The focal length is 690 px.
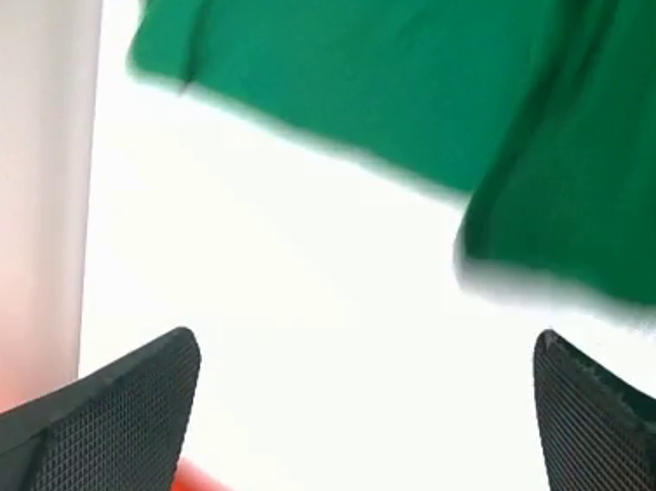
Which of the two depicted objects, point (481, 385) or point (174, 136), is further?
point (174, 136)

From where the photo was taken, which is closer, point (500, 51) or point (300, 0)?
point (500, 51)

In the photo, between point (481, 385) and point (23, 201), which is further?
point (23, 201)

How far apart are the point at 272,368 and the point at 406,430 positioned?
78 mm

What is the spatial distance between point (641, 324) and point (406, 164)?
101mm

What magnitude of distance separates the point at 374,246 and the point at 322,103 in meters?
0.061

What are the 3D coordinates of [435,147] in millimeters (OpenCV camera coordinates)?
(39, -35, 243)

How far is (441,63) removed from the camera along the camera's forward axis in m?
0.237

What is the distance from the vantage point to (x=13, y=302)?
422mm

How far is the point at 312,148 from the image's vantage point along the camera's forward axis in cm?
28.9

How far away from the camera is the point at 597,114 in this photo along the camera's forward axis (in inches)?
7.94

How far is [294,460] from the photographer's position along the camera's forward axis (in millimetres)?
320

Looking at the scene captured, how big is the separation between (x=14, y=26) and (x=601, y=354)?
32.6 cm

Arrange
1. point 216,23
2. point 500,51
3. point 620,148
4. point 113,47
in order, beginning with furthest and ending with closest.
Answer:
point 113,47 > point 216,23 > point 500,51 > point 620,148

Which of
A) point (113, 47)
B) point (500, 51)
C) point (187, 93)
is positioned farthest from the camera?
point (113, 47)

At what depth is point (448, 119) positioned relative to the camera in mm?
238

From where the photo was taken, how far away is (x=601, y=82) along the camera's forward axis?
0.655 ft

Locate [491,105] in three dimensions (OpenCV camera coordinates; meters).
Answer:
(0.055, -0.047, 0.226)

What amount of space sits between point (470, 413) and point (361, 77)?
0.436ft

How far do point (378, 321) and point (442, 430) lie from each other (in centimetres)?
5.0

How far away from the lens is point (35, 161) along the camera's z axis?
1.311ft

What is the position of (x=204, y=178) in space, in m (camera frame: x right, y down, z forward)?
(-0.059, -0.033, 0.339)

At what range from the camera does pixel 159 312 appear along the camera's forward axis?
1.244ft
